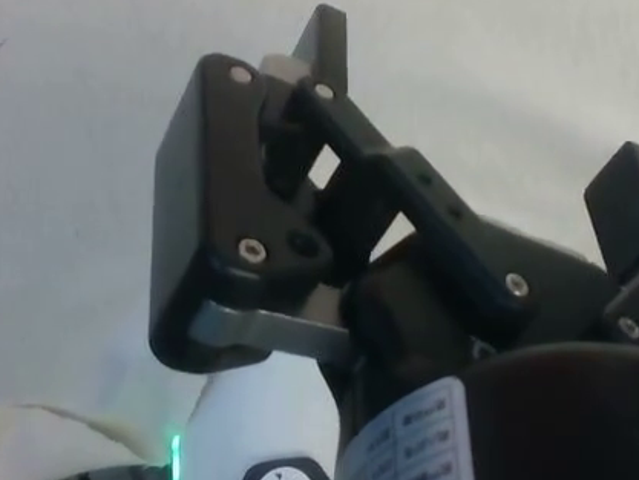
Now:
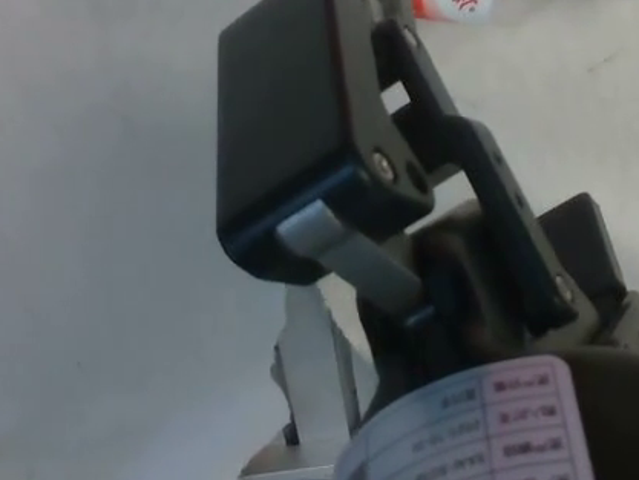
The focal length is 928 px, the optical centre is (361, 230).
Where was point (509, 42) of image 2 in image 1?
out of view
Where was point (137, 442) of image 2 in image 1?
[127, 307]
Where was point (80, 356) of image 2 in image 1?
[78, 223]
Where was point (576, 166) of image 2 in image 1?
[536, 52]
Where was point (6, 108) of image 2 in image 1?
out of view
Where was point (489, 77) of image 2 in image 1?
out of view
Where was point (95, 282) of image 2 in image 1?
[96, 152]
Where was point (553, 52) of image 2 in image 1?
out of view
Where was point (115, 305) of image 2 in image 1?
[113, 175]
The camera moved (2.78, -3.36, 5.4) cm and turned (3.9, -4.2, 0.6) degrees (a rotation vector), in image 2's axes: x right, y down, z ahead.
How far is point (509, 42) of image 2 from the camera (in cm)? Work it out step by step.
In image 1: out of view, so can't triangulate
Depth by eye ~ 42.6 cm
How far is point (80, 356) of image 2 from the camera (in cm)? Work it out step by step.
In image 1: (78, 223)
Lens distortion: small
Without the rotation = (78, 223) rotated by (-3.9, 4.2, -0.6) degrees = (151, 288)
Disparity in x = 151 - 80 = 71 px
Pixels from centre = 151 - 361 = -210 px
Depth = (focal length * move right - pixels from centre * move ahead) / disparity = (928 * 2.78 - (-210) * 5.4) / 71 = (2579.84 - (-1134)) / 71 = 3713.84 / 71 = 52.3 cm
